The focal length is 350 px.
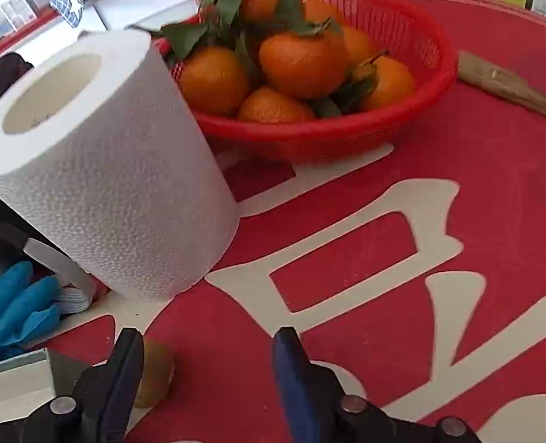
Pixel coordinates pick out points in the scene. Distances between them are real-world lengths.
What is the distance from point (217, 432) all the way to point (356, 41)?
207 millimetres

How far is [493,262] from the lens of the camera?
14.0 cm

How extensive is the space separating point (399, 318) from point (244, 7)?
15.5cm

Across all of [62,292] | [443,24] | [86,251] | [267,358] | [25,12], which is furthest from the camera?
[25,12]

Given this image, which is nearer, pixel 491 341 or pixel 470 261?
pixel 491 341

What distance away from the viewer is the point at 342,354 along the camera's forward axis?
13.1 centimetres

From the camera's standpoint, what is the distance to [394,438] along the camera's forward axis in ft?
0.21

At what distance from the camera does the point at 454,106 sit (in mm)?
197

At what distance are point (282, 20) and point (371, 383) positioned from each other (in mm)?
160

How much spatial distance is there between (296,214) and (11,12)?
5.329 ft

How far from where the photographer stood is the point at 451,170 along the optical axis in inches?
6.72

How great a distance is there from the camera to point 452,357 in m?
0.12

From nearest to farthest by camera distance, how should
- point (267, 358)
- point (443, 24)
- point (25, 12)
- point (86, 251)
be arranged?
1. point (86, 251)
2. point (267, 358)
3. point (443, 24)
4. point (25, 12)

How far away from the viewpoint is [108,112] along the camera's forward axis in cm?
8.2

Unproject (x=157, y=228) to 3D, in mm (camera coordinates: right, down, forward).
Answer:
(-40, 2, 117)

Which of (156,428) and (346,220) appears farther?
(346,220)

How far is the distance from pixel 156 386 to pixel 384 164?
15.0 cm

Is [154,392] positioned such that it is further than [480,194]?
No

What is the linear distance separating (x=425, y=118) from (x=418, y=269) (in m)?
0.10

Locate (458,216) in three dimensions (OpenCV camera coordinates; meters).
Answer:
(0.091, -0.004, 0.156)

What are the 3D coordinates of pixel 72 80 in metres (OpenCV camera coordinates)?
(-0.069, -0.053, 0.104)

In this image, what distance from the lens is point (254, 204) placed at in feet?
0.58

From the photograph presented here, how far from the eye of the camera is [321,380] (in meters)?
0.09
